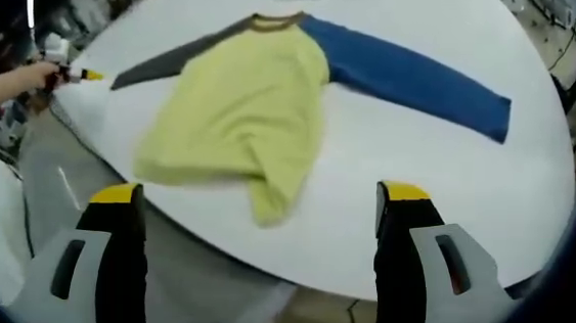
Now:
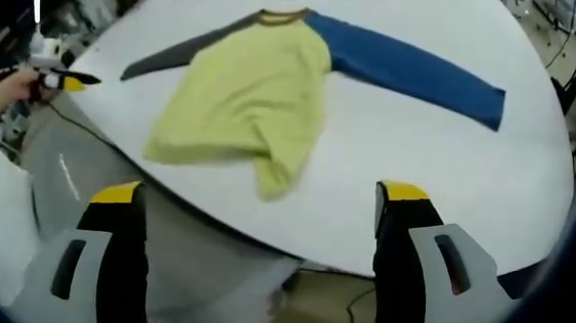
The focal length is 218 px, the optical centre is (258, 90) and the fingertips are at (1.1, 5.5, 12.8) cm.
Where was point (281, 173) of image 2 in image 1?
[277, 198]
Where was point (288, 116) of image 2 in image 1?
[283, 134]
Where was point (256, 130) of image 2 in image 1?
[250, 150]
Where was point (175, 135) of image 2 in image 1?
[166, 153]
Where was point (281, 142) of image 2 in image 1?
[277, 164]
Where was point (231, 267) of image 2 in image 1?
[228, 292]
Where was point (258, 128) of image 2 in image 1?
[252, 147]
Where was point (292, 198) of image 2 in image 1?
[289, 224]
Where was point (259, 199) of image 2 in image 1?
[254, 225]
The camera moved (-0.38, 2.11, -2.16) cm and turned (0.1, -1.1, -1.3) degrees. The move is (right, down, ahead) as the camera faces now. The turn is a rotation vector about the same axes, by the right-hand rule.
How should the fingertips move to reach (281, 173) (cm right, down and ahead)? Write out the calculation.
Same point in image 1: (277, 198)
Lens distortion: too large to triangulate
Depth ≈ 22.5 cm
Right of the camera ≈ 2.5 cm
Down from the camera ≈ 9.1 cm
From the fingertips = (right, down, depth) − fingertips = (2.5, 9.1, 22.5) − (1.1, 5.5, 12.8) = (1.4, 3.6, 9.7) cm
Between the fingers? no
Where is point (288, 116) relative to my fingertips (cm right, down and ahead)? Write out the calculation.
Same point in image 1: (283, 134)
Lens distortion: small
Corrected for the turn = (283, 134) rotated by (-0.1, 1.1, 1.3) degrees = (286, 135)
Shift in y = 135 − 116 = 19 px
Pixels from centre = 135 − 90 = 45 px
Depth = (focal length × move down − pixels from centre × move ahead) ÷ shift = (218 × 2.11 − 45 × (-2.16)) ÷ 19 = (459.98 − (-97.2)) ÷ 19 = 557.18 ÷ 19 = 29.3 cm
Right of the camera = (x − centre x) × depth ÷ focal length = (288 − 258) × 29.3 ÷ 218 = 4.0 cm
Down from the camera = (y − centre y) × depth ÷ focal length = (116 − 90) × 29.3 ÷ 218 = 3.5 cm
From the fingertips = (right, down, depth) − fingertips = (4.0, 3.5, 29.3) − (1.1, 5.5, 12.8) = (2.9, -2.0, 16.5) cm
Between the fingers? no
